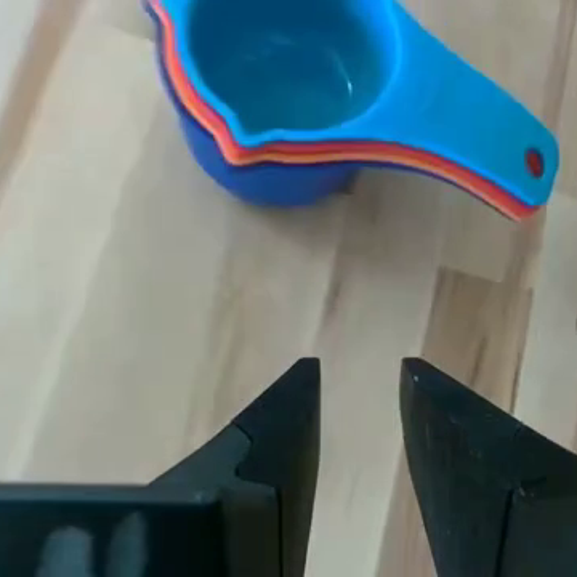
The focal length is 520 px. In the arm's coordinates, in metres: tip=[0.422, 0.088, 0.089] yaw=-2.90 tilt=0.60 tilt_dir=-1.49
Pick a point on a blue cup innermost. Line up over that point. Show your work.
Blue cup innermost: at (292, 56)
Spot straight below the gripper: (318, 401)
Offset right in the image: about -0.014 m
Offset up in the image: about 0.124 m
Image right, in the arm's axes = (cos(yaw), sin(yaw)) = (cos(-2.90), sin(-2.90)) = (-0.971, -0.239)
Image up, in the arm's axes = (-sin(yaw), cos(yaw)) = (0.239, -0.971)
Move = offset right * image right + offset up * image up = -0.014 * (-0.971, -0.239) + 0.124 * (0.239, -0.971) = (0.043, -0.117) m
Goal = tip + move = (0.422, 0.088) + (0.043, -0.117) = (0.465, -0.029) m
Distance to move = sqrt(0.043^2 + (-0.117)^2) = 0.125 m
Lined up before moving (within 0.02 m)? 0.125 >= 0.02, so no
